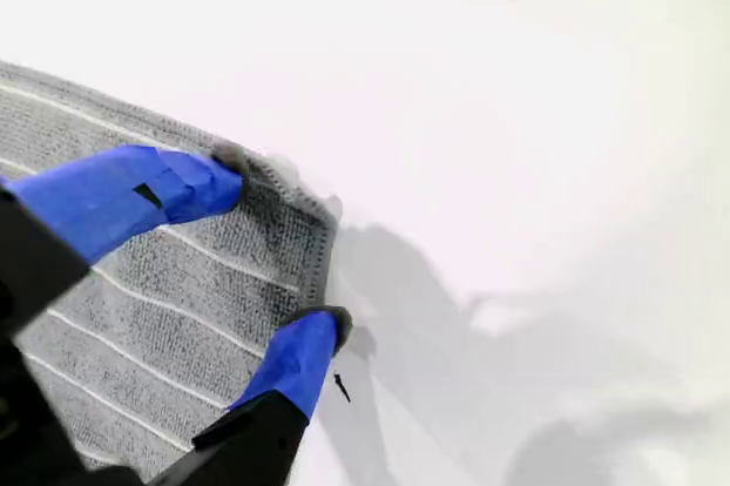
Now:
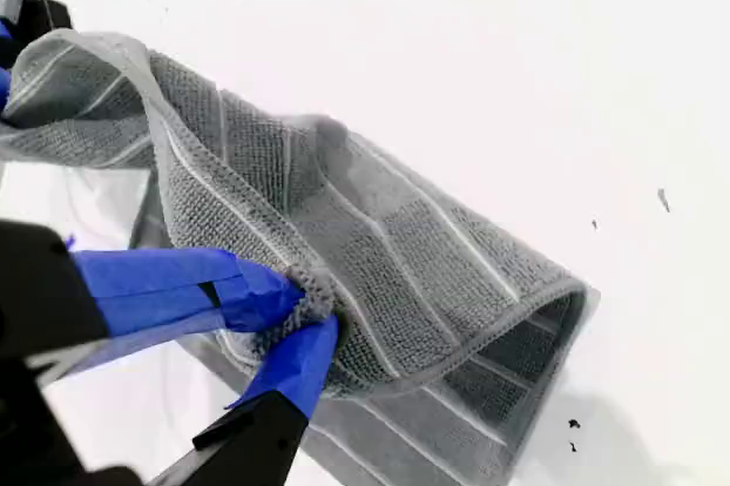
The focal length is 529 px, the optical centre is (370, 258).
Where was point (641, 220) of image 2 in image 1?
hidden
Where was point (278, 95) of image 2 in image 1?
out of view
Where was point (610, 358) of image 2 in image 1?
out of view
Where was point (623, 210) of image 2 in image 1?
hidden
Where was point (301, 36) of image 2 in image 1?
out of view
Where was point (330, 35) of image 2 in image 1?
out of view
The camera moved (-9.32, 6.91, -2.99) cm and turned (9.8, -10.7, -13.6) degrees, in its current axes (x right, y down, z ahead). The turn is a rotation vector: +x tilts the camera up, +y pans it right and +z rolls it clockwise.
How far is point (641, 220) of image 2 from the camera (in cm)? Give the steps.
In image 1: hidden, so can't triangulate
Estimated depth ~ 18.8 cm
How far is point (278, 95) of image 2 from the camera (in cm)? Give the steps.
In image 1: out of view, so can't triangulate
Estimated depth ~ 30.7 cm
